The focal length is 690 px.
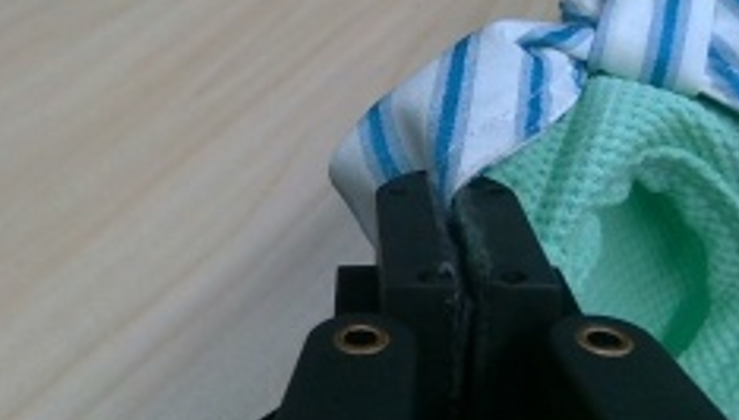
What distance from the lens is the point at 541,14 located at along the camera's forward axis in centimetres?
30.4

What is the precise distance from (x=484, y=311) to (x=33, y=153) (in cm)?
22.8

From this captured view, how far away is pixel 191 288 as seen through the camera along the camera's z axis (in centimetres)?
22.4

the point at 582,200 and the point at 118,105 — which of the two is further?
the point at 118,105

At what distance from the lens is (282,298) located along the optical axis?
0.223 metres

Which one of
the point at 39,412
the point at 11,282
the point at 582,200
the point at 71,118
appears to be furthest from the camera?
the point at 71,118

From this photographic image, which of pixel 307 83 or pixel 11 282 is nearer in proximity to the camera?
pixel 11 282

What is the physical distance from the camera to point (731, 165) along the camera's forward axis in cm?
10.7

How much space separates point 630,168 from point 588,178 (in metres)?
0.010

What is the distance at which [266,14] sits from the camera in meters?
0.300

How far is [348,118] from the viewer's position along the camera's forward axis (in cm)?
26.7

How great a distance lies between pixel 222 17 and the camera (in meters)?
0.298

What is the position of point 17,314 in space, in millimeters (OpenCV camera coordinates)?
(-111, 33, 218)

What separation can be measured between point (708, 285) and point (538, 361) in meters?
0.063

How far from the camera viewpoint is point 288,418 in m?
0.060

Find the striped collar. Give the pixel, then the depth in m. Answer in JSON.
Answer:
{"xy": [718, 45], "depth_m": 0.109}

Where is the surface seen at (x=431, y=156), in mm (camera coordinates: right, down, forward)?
(9, -8, 96)
